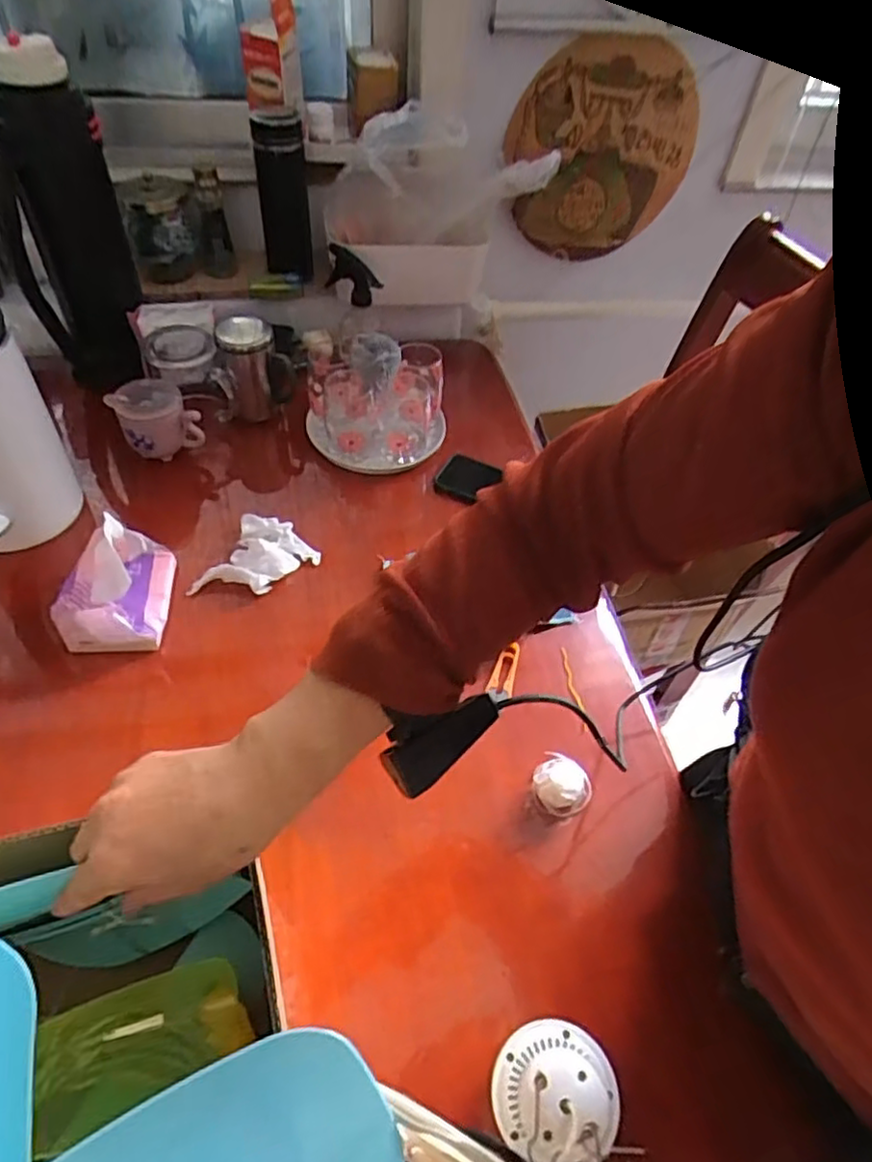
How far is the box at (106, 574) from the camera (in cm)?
70.4
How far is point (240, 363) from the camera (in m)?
0.90
